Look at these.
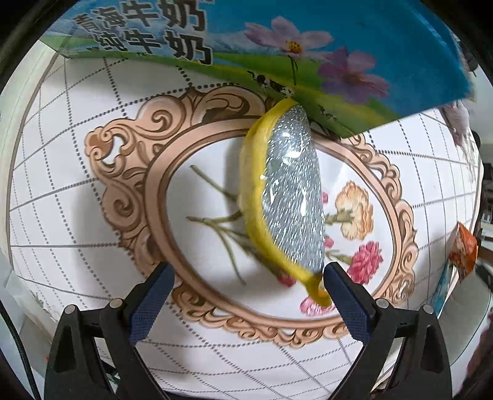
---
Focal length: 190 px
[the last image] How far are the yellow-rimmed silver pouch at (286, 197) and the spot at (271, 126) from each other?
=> 0.040 m
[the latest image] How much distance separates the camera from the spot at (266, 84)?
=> 0.102 m
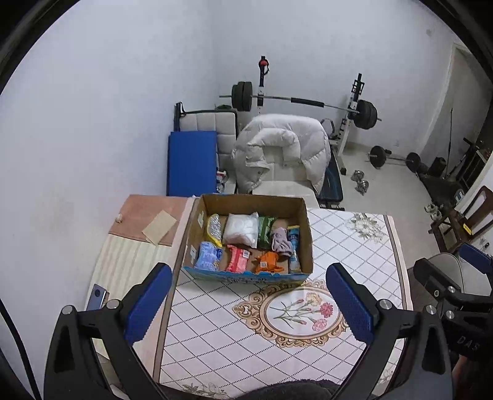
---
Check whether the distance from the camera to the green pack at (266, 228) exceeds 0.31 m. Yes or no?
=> yes
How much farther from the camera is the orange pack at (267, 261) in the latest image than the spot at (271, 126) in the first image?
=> 0.402 m
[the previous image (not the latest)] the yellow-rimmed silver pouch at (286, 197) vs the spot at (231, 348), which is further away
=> the spot at (231, 348)
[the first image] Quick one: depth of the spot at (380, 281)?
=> 0.150 m
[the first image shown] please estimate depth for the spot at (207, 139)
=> 0.121 m
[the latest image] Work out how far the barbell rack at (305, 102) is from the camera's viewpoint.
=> 1.559 m
